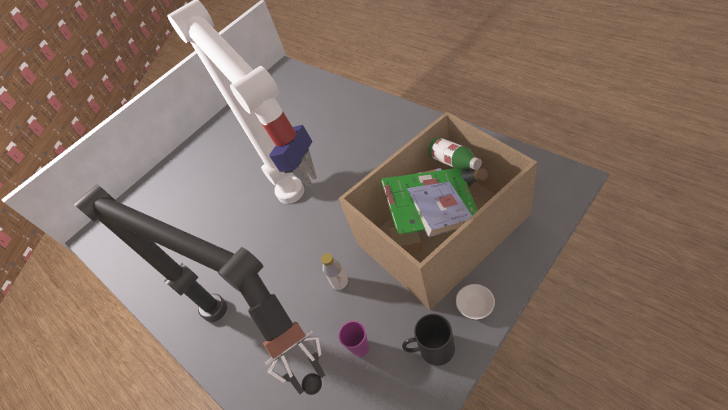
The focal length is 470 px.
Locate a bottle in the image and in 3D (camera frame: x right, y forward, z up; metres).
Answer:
(335, 272), at (-0.075, 1.205, -0.176)

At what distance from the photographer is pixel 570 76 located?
2619 mm

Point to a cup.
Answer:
(353,338)

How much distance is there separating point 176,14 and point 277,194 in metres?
0.614

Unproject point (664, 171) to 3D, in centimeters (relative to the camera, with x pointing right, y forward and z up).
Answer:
(137.3, 212.8, 15.4)

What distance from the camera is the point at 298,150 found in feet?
3.529

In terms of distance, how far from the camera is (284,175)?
1.433 m

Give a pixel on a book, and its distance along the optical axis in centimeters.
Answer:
(439, 207), 116.5 centimeters

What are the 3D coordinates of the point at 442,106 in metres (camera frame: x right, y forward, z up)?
(0.453, 2.691, 0.566)

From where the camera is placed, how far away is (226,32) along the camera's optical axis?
5.832ft

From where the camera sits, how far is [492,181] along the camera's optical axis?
1.331m

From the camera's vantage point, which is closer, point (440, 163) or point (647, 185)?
point (440, 163)

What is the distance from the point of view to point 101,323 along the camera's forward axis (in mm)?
2289

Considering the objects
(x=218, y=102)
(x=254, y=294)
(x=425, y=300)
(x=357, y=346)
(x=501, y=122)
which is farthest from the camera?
(x=501, y=122)

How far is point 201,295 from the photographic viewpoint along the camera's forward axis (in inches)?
48.58

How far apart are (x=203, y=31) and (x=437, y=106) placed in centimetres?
183.6

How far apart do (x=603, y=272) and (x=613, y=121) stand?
2.899 ft

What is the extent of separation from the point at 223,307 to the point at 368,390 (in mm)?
476

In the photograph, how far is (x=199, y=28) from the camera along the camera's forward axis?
105.5 centimetres

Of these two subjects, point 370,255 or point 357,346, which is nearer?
point 357,346
